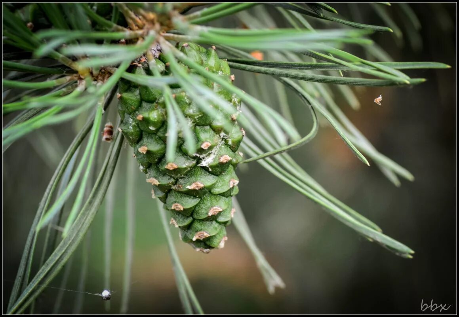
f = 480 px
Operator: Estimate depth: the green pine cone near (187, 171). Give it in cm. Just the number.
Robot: 11.1
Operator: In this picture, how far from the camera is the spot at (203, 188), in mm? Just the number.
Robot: 113
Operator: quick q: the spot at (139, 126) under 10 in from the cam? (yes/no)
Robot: yes
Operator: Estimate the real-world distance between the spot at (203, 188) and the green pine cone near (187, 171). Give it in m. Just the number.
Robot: 0.006
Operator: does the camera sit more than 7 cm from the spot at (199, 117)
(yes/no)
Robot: yes
